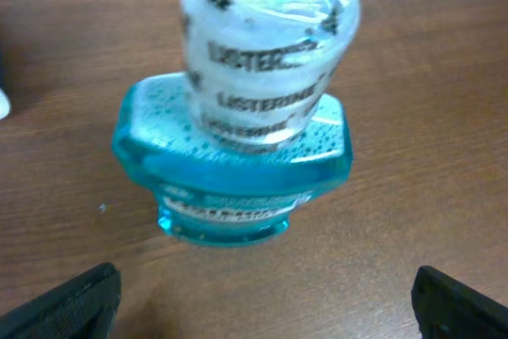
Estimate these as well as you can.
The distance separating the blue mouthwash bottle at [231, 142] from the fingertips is 4.6 centimeters.
